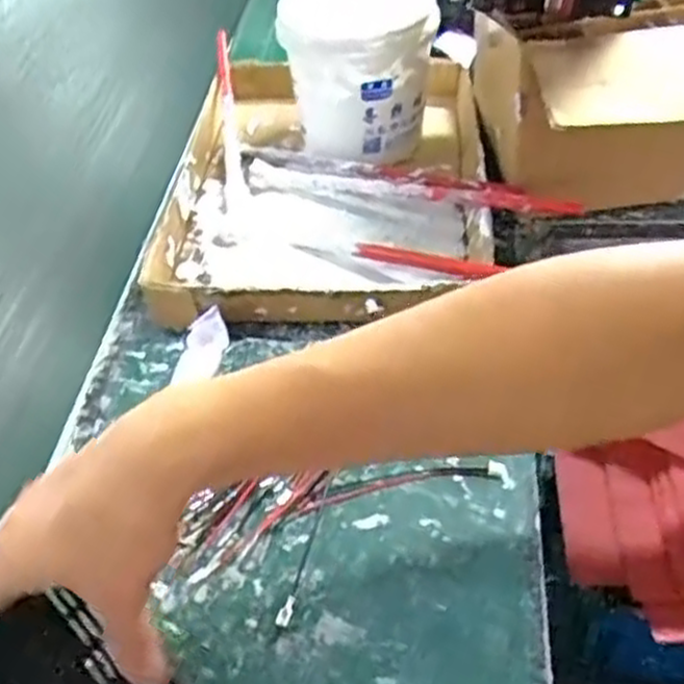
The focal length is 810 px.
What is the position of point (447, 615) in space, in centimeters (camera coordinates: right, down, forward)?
(5.2, 13.6, 40.9)

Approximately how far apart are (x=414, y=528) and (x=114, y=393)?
8.65 inches

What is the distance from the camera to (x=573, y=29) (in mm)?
516

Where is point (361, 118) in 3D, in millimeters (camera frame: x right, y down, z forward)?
(16, -181, 650)

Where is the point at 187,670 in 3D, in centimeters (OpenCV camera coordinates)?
(-7.5, 15.9, 39.8)

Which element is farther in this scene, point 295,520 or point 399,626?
point 295,520

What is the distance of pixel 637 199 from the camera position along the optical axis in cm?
59.1

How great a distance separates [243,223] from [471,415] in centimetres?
34.6

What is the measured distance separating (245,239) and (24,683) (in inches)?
13.88

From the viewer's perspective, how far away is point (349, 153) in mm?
688

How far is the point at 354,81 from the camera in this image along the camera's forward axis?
0.632 metres

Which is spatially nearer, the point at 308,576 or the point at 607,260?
the point at 607,260

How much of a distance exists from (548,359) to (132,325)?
1.113ft

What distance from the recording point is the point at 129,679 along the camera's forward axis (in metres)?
0.367

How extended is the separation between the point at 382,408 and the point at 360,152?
0.405 meters

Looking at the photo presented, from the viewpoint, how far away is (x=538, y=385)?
1.083 feet

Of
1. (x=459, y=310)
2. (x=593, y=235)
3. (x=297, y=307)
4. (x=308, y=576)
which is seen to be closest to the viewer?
(x=459, y=310)

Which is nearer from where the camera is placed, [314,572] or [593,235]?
[314,572]

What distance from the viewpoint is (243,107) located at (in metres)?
0.757

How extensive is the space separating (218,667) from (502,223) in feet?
1.237

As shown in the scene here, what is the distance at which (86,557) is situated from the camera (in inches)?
13.05

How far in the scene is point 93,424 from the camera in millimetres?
512

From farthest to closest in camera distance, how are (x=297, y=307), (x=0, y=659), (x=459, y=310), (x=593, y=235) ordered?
(x=593, y=235) → (x=297, y=307) → (x=0, y=659) → (x=459, y=310)
